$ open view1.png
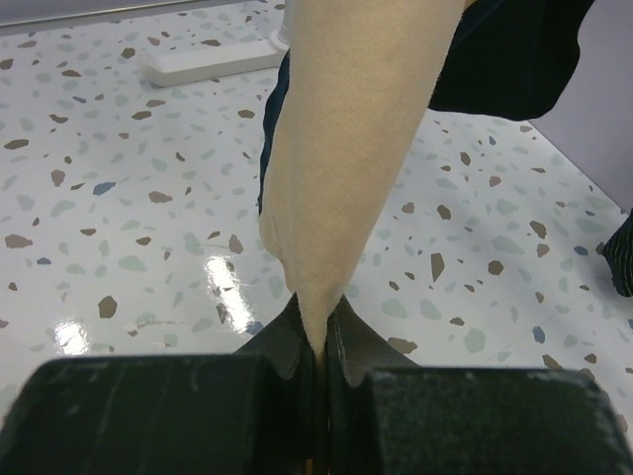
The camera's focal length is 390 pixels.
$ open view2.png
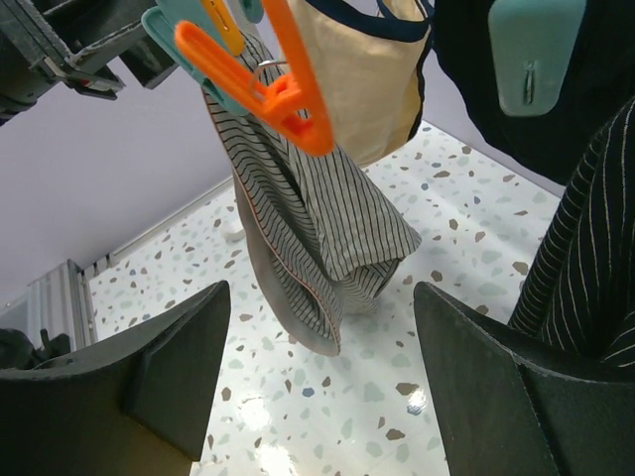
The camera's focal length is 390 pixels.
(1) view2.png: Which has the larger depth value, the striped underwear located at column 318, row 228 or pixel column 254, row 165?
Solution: striped underwear located at column 318, row 228
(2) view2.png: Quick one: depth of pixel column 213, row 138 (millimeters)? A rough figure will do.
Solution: 805
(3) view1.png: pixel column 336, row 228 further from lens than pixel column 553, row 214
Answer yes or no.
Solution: No
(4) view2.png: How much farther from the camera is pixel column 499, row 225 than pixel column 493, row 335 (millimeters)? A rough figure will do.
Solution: 462
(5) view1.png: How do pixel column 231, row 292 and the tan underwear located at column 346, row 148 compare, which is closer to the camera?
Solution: tan underwear located at column 346, row 148
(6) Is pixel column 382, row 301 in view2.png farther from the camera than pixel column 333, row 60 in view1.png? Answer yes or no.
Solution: Yes
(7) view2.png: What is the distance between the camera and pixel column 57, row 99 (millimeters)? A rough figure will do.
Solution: 634
